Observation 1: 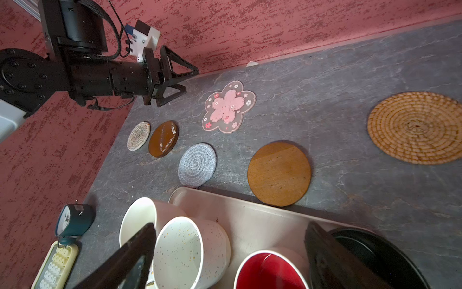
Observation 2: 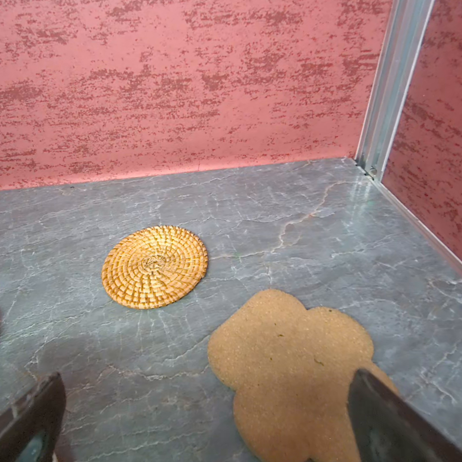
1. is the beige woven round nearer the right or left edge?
Left
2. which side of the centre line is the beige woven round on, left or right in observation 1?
Right
